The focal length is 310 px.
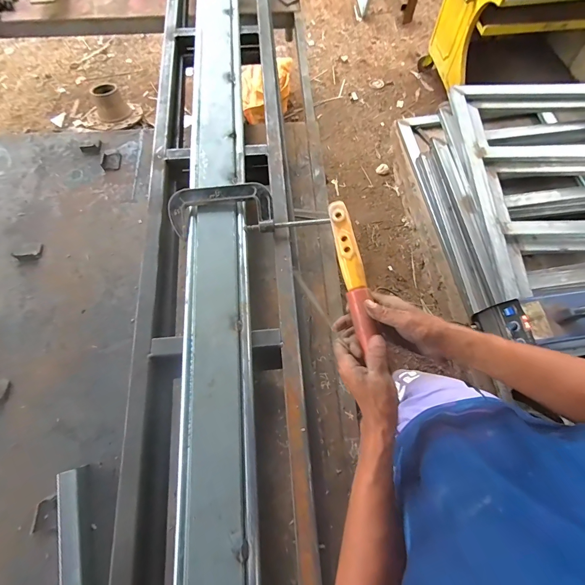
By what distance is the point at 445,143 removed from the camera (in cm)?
148.1

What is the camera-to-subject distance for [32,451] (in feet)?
2.199

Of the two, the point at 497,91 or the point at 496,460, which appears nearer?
the point at 496,460

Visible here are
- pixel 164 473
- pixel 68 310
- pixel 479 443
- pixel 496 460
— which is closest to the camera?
pixel 496 460

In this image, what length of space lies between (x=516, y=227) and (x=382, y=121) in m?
1.282

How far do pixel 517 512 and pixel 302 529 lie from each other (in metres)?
0.419

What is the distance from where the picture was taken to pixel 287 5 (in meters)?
1.306

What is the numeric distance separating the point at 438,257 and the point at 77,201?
1.493m

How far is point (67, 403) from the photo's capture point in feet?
2.345

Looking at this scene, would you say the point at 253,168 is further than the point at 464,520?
Yes

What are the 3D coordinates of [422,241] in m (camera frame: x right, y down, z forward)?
(0.682, -0.269, 1.631)

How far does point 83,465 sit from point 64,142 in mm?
999

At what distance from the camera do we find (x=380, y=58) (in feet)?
7.674

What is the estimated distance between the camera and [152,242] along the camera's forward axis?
73.9 centimetres

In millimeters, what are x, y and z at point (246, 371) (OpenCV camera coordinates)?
(-91, 156, 613)

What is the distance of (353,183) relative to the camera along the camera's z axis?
190.8cm

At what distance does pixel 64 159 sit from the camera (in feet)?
3.314

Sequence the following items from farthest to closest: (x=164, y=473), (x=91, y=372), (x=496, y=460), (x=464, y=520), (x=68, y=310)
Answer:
(x=68, y=310) → (x=91, y=372) → (x=164, y=473) → (x=496, y=460) → (x=464, y=520)

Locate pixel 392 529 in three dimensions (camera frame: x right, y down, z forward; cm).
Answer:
(12.1, 28.8, 37.9)

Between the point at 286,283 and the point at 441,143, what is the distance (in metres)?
1.280

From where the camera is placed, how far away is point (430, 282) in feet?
5.277

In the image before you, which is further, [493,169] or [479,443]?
[493,169]

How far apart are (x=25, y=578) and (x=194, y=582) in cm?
39.0
